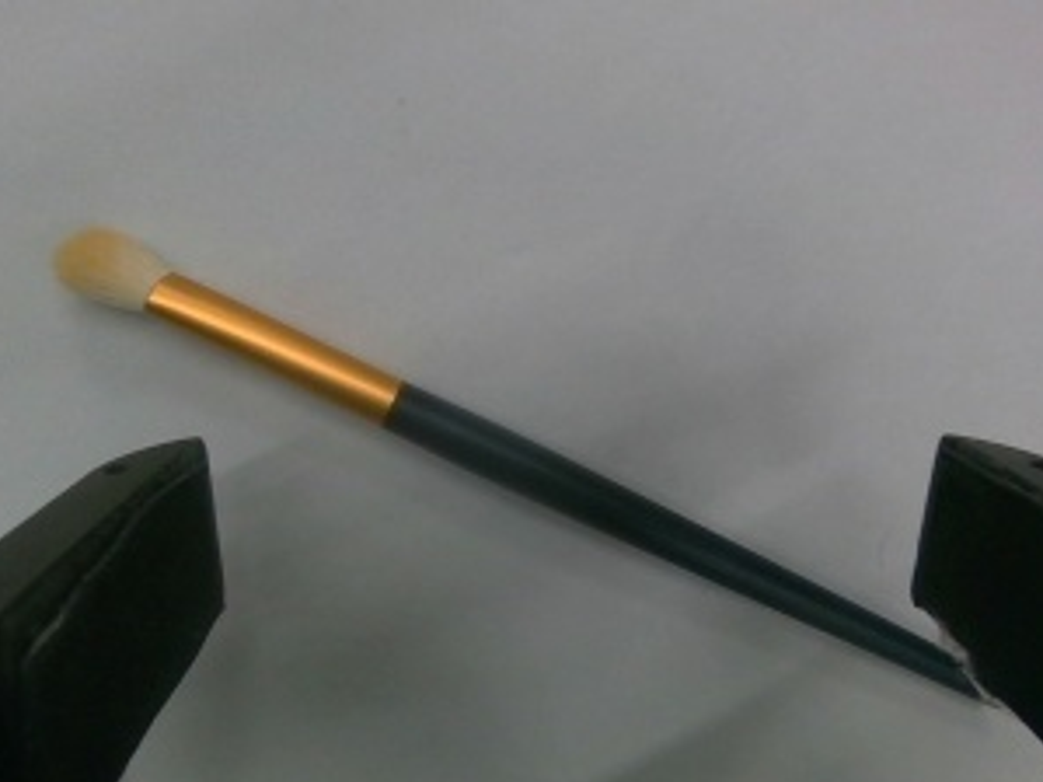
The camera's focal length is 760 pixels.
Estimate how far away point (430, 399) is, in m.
0.112
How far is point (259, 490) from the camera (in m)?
0.111
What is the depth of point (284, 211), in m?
0.113
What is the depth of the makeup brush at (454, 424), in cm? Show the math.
Real size ≈ 14.6 cm
Opposite edges: (59, 245), (920, 635)
Size in pixels = √((920 − 59)² + (635 − 245)²) = 945 px
Depth = focal length × real size ÷ size in pixels = 760 × 14.6 ÷ 945 = 11.7 cm
